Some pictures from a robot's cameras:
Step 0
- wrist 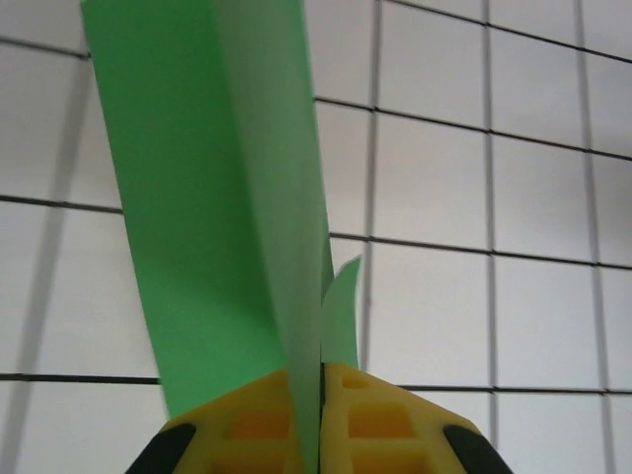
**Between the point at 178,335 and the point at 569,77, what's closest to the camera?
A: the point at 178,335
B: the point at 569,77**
A: the point at 178,335

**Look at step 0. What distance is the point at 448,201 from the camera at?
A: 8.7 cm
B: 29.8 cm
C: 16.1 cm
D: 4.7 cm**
B: 29.8 cm

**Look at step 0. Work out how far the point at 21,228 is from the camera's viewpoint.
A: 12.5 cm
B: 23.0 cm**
B: 23.0 cm

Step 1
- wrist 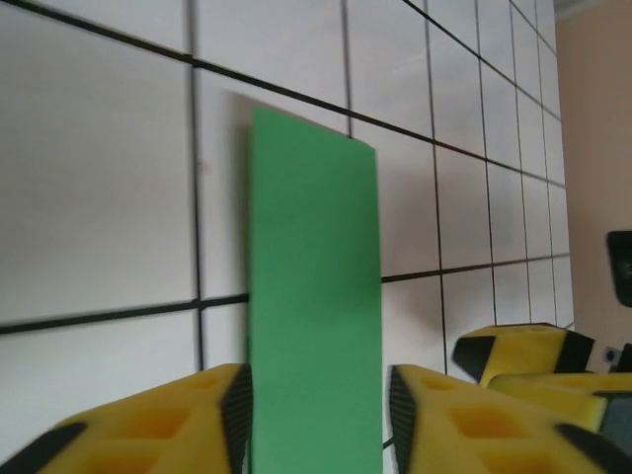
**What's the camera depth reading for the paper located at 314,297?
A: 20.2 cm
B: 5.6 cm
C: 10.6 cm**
A: 20.2 cm

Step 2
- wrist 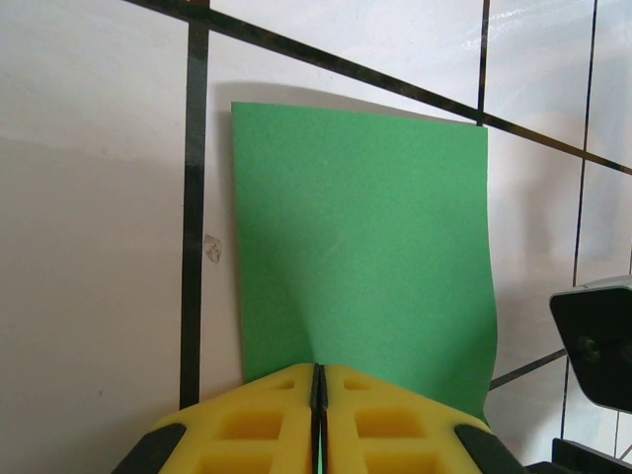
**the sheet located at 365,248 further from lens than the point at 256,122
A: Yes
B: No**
A: Yes

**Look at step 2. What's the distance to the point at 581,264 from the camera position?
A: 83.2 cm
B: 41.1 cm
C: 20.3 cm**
C: 20.3 cm

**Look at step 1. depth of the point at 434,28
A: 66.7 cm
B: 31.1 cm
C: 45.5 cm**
B: 31.1 cm

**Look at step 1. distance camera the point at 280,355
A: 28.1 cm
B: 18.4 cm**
B: 18.4 cm

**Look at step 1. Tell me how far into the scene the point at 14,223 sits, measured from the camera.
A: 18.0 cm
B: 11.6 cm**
B: 11.6 cm

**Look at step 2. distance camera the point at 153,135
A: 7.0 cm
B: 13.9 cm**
A: 7.0 cm

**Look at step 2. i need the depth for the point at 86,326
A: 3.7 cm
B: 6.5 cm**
B: 6.5 cm

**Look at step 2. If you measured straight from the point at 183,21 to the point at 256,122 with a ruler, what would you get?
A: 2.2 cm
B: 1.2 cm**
A: 2.2 cm

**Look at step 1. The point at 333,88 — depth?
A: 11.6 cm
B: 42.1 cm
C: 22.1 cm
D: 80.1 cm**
C: 22.1 cm

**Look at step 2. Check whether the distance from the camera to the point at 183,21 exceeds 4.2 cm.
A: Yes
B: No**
A: Yes

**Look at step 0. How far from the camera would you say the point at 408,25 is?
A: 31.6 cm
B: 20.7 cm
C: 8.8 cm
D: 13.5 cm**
A: 31.6 cm

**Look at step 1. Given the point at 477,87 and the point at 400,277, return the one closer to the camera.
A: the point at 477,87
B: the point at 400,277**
B: the point at 400,277

